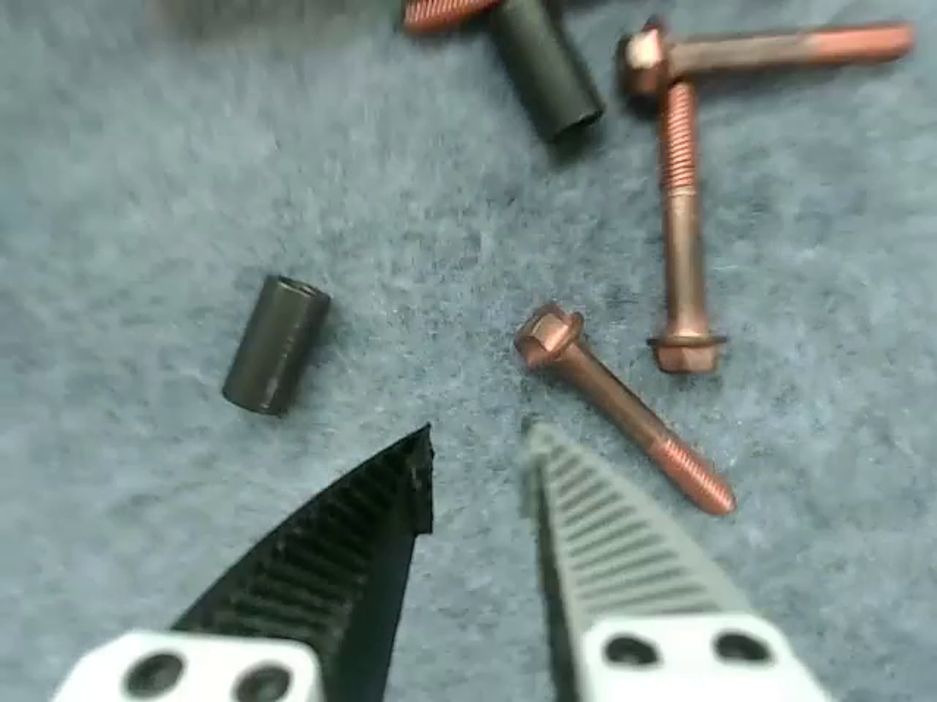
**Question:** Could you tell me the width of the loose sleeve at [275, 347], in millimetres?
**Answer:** approximately 17mm

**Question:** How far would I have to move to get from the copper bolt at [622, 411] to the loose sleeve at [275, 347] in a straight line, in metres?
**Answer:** approximately 0.09m

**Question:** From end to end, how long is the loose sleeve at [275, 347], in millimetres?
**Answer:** approximately 35mm

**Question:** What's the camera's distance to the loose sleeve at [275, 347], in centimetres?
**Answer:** approximately 17cm

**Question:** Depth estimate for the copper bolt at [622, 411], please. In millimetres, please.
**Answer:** approximately 175mm

